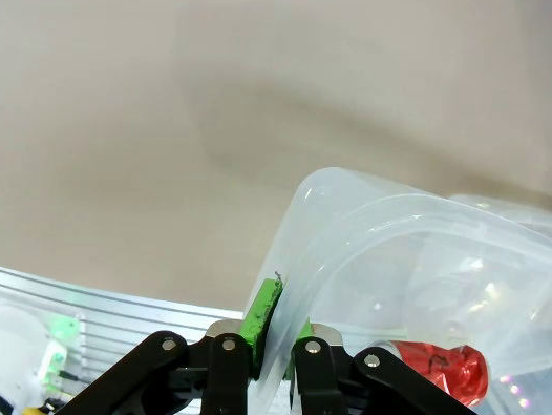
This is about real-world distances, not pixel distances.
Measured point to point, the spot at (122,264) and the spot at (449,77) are 37.6 centimeters apart.
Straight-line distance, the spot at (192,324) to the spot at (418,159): 42.7 centimeters.
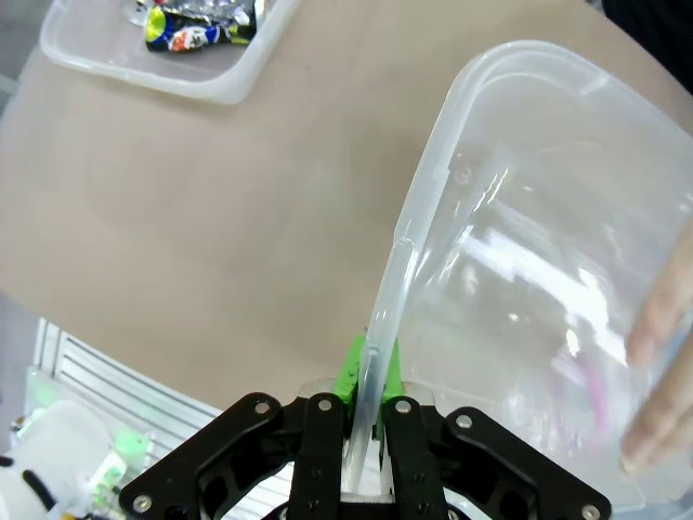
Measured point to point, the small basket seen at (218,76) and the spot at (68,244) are 22.7 centimeters apart.
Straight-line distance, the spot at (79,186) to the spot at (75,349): 29.5 centimeters.
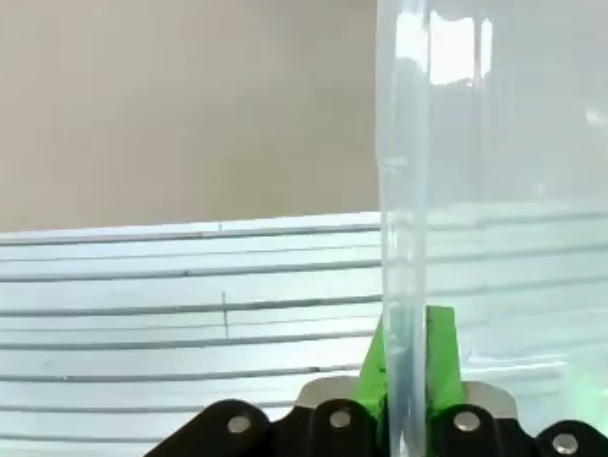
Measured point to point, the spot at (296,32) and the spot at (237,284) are 24.5 centimeters apart.
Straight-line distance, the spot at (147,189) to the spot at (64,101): 6.7 centimeters.
